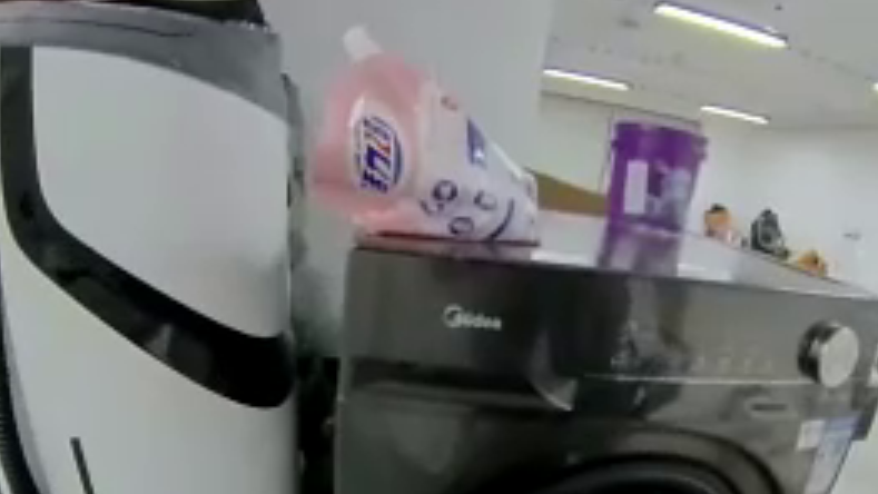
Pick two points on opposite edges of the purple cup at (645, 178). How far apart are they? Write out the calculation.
True size ≈ 14.2 cm
Edge pixels: (610, 175), (696, 183)
Size in the image = √((696 − 610)² + (183 − 175)²) = 86 px
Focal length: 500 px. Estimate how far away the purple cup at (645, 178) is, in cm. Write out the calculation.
Depth = focal length × true size ÷ size in the image = 500 × 14.2 ÷ 86 = 82.6 cm
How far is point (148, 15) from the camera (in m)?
0.458
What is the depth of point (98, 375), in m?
0.476
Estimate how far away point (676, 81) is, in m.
5.423
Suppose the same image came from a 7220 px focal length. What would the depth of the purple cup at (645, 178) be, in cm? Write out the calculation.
Depth = focal length × true size ÷ size in the image = 7220 × 14.2 ÷ 86 = 1192.1 cm
